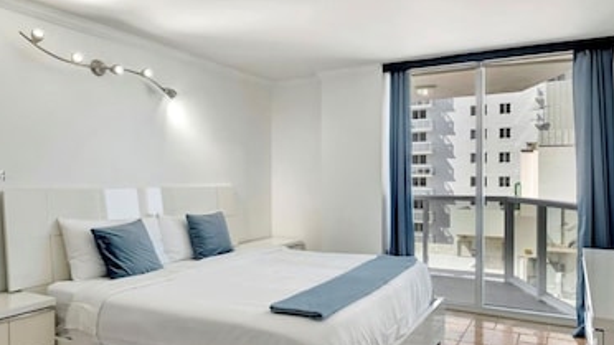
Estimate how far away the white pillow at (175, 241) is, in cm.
390.1
